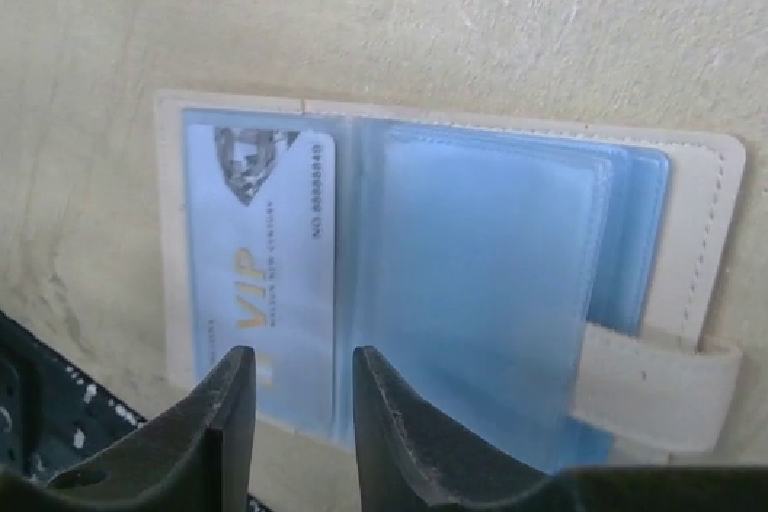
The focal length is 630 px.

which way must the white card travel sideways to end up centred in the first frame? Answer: right
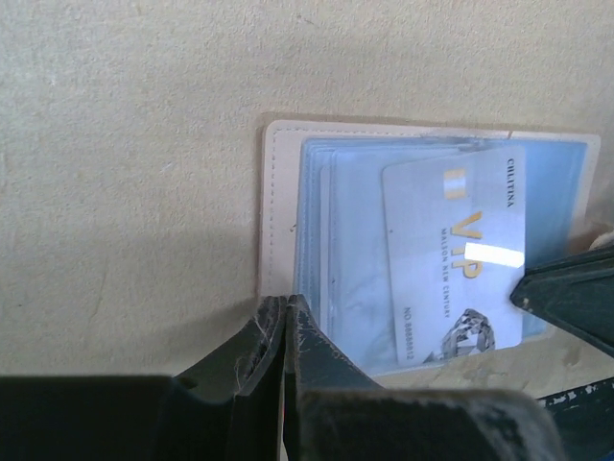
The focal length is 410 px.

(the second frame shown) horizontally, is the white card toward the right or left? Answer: right
